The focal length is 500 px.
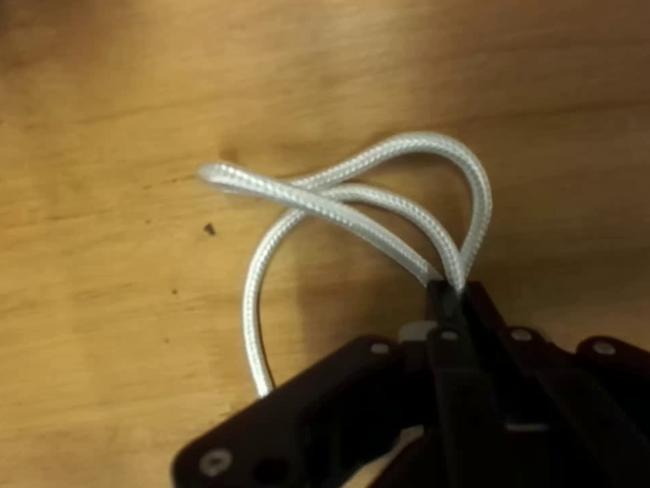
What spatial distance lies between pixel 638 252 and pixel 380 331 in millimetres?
92

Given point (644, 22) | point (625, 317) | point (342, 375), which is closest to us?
point (342, 375)

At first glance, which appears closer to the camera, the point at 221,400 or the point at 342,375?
the point at 342,375

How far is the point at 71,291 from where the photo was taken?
0.627 ft

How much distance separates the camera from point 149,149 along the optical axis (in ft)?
0.566

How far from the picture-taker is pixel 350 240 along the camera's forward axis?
17.1 centimetres

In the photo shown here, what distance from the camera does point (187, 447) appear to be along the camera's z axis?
9.1 cm

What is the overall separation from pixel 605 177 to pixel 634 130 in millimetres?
16

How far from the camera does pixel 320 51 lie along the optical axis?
0.511ft

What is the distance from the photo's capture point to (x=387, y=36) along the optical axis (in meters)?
0.152

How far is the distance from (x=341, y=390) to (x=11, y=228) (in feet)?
0.481

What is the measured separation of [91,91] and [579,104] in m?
0.156

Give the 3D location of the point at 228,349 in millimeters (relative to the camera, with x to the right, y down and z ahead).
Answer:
(-36, 39, 189)

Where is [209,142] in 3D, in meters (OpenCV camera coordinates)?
(-0.038, -0.034, 0.169)

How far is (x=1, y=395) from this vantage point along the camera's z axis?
0.209 metres

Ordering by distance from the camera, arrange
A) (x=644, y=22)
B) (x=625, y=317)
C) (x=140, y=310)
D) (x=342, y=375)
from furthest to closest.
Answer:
(x=140, y=310), (x=625, y=317), (x=644, y=22), (x=342, y=375)

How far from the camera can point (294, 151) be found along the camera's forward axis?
6.51 inches

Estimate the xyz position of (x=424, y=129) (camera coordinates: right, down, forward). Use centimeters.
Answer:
(3.2, -3.7, 15.7)

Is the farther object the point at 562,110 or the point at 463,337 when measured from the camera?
the point at 562,110

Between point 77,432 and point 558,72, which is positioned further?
point 77,432

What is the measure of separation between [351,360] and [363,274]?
0.204ft

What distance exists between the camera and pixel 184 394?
197 millimetres

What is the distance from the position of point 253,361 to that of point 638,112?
15.4cm
